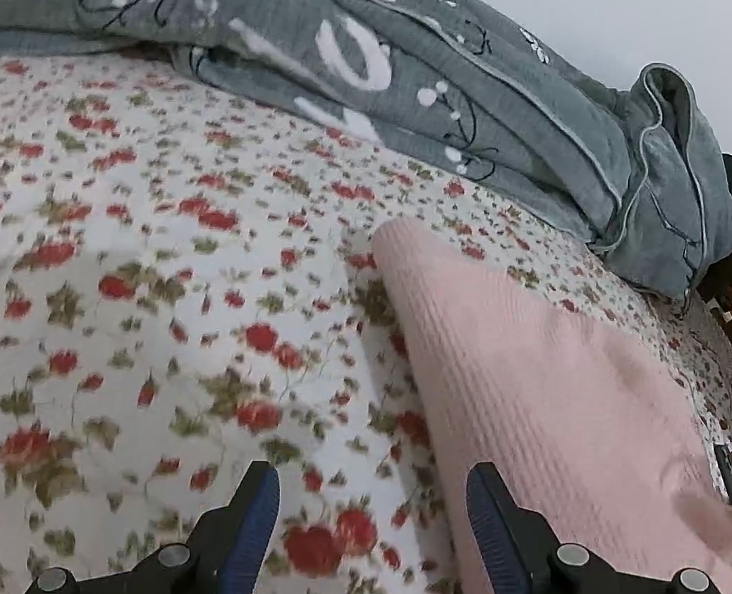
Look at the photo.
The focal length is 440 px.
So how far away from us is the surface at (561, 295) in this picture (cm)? That's 42.9 centimeters.
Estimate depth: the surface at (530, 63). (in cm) Looks like 51.2 centimeters.
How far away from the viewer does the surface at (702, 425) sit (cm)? It's about 42.7 centimeters away.
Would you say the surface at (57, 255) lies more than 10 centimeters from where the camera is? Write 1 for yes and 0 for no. 1
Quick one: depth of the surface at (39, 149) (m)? Depth: 0.226 meters.
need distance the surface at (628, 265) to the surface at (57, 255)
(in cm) About 71.0 centimeters apart.
